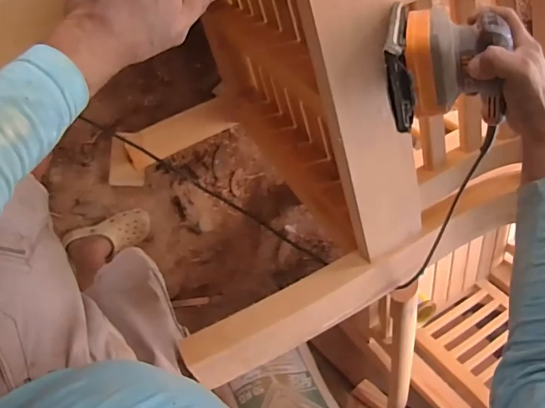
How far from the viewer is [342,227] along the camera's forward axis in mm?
770

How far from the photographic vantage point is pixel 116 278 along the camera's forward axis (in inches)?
33.21

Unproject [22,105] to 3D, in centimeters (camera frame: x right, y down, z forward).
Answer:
(-16.3, -5.8, 26.6)

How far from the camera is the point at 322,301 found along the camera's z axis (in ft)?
2.222

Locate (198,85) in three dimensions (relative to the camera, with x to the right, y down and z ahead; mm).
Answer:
(-212, -329, 1268)

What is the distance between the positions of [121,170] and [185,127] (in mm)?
218

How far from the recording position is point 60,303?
54.3 cm

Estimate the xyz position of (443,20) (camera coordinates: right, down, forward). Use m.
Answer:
(0.172, -0.183, 0.420)

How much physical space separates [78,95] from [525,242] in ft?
1.329

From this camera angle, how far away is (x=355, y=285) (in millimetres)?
688

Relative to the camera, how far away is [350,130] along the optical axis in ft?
1.753

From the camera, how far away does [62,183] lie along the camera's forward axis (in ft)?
3.986

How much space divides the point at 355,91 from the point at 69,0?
0.324m

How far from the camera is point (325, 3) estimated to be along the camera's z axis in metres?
0.442

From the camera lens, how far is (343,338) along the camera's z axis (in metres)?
1.719

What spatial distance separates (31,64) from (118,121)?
3.167 feet
